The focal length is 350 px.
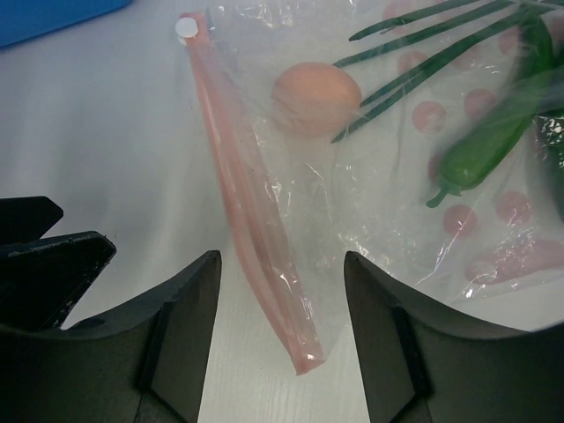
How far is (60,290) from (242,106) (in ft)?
0.554

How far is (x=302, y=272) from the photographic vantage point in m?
0.241

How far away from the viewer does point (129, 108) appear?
0.245 metres

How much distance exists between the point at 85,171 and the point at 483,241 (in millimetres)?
287

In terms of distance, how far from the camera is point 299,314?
0.239 metres

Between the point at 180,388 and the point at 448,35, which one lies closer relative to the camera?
the point at 180,388

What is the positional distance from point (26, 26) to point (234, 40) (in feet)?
0.456

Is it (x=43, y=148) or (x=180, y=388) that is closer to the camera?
(x=180, y=388)

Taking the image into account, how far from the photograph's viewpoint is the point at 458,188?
0.235 metres

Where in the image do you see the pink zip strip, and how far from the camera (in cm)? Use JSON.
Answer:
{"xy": [251, 229], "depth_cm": 24.2}

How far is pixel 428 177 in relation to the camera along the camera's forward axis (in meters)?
0.247

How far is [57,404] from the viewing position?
0.050m

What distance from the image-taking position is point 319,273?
0.241 meters

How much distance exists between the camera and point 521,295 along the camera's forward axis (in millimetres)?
245

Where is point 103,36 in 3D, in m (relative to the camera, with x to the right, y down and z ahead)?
(-0.132, -0.130, 0.248)

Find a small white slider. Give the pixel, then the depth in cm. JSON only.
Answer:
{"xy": [186, 27], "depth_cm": 25.0}

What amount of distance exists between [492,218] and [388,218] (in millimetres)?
76

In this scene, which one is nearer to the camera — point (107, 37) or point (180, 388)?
point (180, 388)

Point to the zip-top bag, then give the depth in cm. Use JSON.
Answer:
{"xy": [370, 203], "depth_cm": 24.5}

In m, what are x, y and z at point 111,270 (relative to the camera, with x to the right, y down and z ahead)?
(-0.120, 0.039, 0.237)
